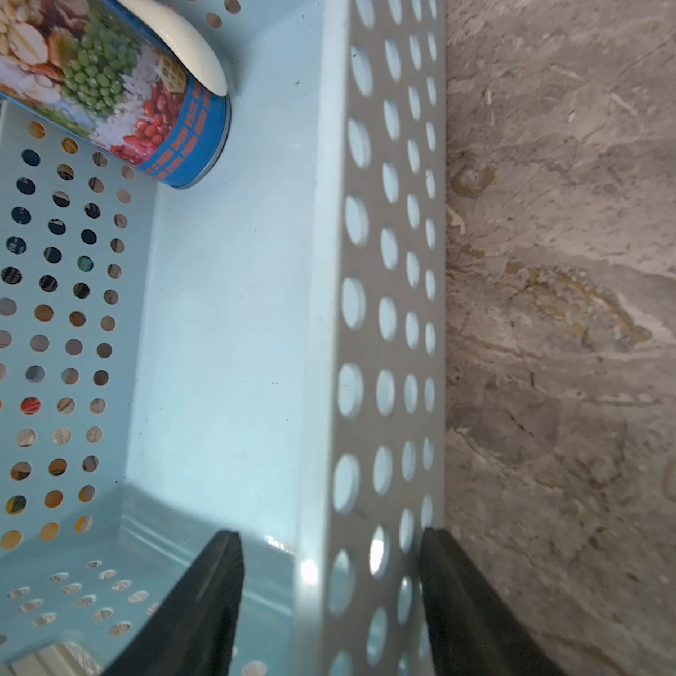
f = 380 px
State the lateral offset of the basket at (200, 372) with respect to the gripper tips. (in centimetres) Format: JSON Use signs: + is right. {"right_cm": -7.4}
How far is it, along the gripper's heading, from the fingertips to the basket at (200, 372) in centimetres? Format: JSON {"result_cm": 10.9}
